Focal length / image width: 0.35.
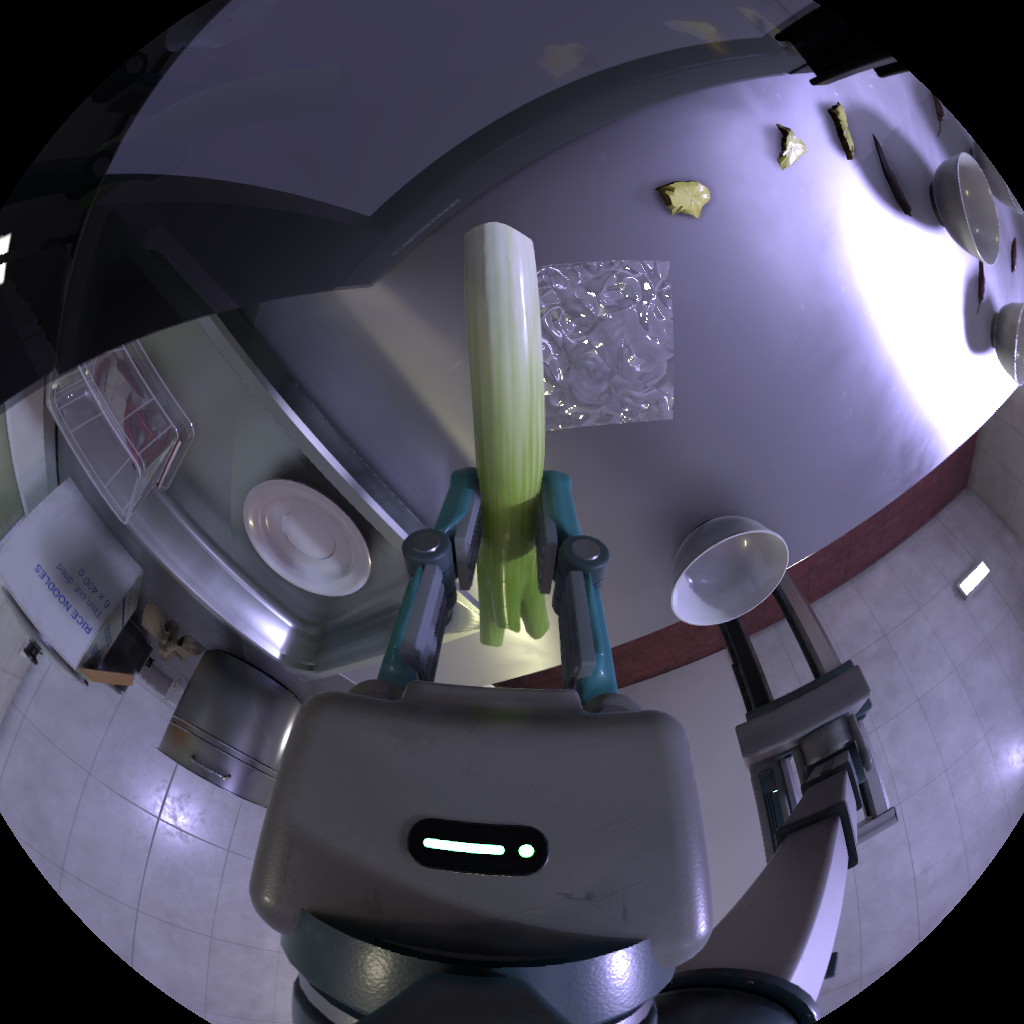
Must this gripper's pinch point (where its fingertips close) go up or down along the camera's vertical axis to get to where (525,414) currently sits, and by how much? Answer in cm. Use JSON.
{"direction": "up", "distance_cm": 3.2}

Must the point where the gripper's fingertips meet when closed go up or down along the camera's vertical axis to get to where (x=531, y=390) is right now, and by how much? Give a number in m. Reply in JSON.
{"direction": "up", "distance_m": 0.039}

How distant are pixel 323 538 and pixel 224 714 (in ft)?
1.617

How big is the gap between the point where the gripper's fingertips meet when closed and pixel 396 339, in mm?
156

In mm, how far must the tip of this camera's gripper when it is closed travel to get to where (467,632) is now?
178

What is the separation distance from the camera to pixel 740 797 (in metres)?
1.117

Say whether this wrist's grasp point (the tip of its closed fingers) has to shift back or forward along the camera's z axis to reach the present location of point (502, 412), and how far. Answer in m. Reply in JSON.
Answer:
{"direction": "back", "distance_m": 0.030}

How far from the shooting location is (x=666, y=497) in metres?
0.273

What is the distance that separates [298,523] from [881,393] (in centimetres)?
56.6

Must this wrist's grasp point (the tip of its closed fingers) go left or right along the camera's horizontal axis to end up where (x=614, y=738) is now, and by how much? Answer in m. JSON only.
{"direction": "right", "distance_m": 0.017}

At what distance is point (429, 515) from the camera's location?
0.962ft

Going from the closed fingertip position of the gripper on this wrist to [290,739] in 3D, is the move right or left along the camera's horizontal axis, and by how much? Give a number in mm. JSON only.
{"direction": "left", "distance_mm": 36}

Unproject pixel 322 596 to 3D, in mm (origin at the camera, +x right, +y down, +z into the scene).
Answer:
(-219, 98, 366)

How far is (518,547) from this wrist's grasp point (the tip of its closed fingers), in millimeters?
13

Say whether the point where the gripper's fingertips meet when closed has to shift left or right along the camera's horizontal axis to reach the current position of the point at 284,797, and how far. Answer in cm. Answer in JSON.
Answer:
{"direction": "left", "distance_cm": 3.3}

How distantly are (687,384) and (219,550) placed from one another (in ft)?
1.682

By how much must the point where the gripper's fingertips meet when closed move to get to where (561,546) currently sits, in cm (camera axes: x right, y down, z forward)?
(1.6, 0.9, -3.3)

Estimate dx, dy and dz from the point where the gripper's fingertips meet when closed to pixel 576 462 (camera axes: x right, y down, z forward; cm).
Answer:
(4.9, -3.8, 12.3)

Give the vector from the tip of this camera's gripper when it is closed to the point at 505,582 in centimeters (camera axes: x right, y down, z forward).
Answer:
(-0.2, 2.8, 1.0)

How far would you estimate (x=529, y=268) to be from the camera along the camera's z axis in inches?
3.43
